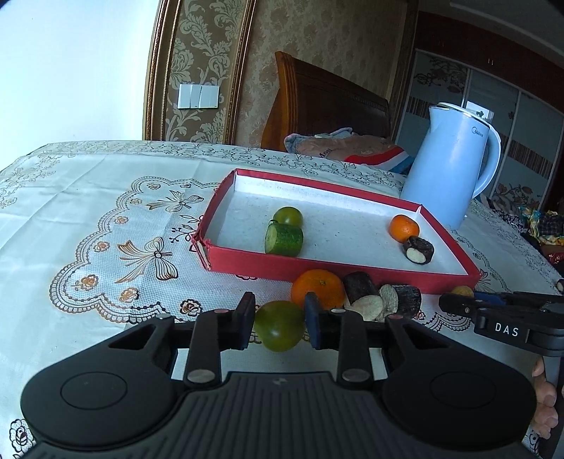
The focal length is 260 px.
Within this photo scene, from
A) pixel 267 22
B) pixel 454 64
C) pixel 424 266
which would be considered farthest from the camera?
pixel 454 64

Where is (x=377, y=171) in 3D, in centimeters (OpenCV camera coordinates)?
(27.0, -17.3, 67.5)

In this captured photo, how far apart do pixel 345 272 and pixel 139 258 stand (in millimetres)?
190

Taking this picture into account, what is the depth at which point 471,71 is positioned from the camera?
89.77 inches

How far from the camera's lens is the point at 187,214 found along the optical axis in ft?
1.009

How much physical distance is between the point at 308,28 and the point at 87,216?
1.454 meters

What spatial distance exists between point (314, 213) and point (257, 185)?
0.093m

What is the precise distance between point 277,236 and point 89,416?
22.1 centimetres

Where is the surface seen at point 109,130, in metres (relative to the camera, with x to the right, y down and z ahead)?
(-0.557, -0.343, 0.685)

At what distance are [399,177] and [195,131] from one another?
2.400ft

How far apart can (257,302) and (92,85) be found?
0.838 m

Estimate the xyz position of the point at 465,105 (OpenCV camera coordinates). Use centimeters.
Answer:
(246.8, -171.9, 253.5)

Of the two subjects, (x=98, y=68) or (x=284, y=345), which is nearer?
(x=284, y=345)

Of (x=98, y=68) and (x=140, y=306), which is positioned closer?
(x=140, y=306)

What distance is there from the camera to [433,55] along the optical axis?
2.519 metres

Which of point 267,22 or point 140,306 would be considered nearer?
point 140,306

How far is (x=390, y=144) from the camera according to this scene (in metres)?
1.818

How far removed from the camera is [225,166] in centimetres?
46.7

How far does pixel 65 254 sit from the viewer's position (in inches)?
7.89

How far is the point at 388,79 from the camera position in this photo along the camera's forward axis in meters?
2.244

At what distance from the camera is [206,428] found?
41 mm

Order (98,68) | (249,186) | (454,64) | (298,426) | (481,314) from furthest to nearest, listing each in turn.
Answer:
(454,64) > (98,68) > (249,186) > (481,314) > (298,426)

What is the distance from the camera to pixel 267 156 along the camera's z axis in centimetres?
58.2
